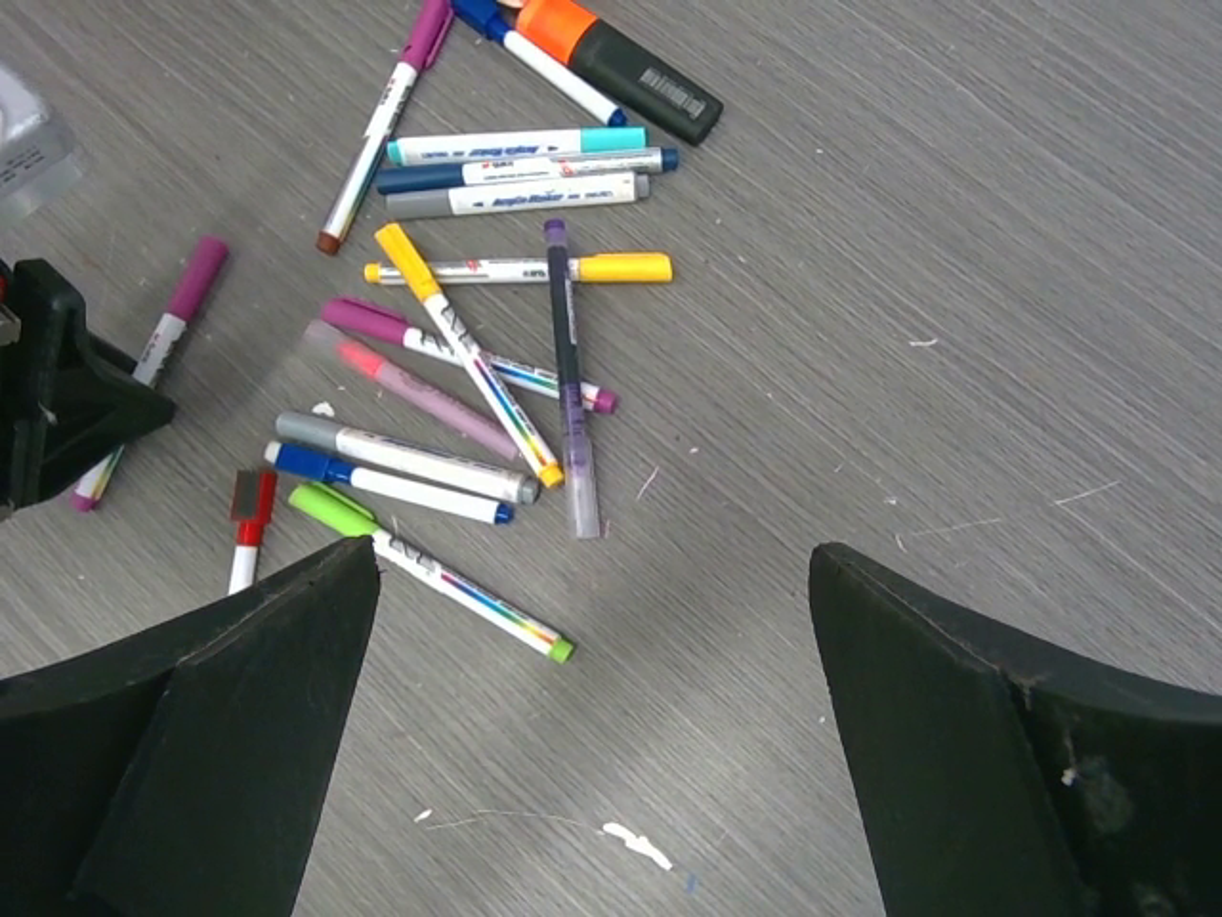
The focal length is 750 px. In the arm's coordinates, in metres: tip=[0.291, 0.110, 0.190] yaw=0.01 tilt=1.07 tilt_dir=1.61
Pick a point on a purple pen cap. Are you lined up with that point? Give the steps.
Purple pen cap: at (205, 262)
Where the gripper would land if it went straight down: (615, 589)
Offset right in the picture ~ -0.194 m
Offset up in the picture ~ 0.152 m
Picture right, in the arm's axes = (cos(yaw), sin(yaw)) = (cos(0.01), sin(0.01)) = (1.000, 0.010)
Picture up, in the arm's axes = (-sin(yaw), cos(yaw)) = (-0.010, 1.000)
Move = offset right * picture right + offset up * picture up = -0.194 * (1.000, 0.010) + 0.152 * (-0.010, 1.000) = (-0.196, 0.150) m
Target = tip + move = (0.291, 0.110) + (-0.196, 0.150) = (0.095, 0.260) m
Length of the move = sqrt((-0.196)**2 + 0.150**2) = 0.247 m
Lined up (within 0.02 m)? 0.247 >= 0.02, so no
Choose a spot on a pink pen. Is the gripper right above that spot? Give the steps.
Pink pen: at (367, 362)
Where the gripper would land if it went straight down: (615, 589)
Offset right in the picture ~ -0.111 m
Offset up in the picture ~ 0.100 m
Picture right, in the arm's axes = (cos(yaw), sin(yaw)) = (cos(0.01), sin(0.01)) = (1.000, 0.010)
Picture up, in the arm's axes = (-sin(yaw), cos(yaw)) = (-0.010, 1.000)
Move = offset right * picture right + offset up * picture up = -0.111 * (1.000, 0.010) + 0.100 * (-0.010, 1.000) = (-0.112, 0.099) m
Target = tip + move = (0.291, 0.110) + (-0.112, 0.099) = (0.179, 0.209) m
Length of the move = sqrt((-0.112)**2 + 0.099**2) = 0.149 m
Lined up (within 0.02 m)? 0.149 >= 0.02, so no
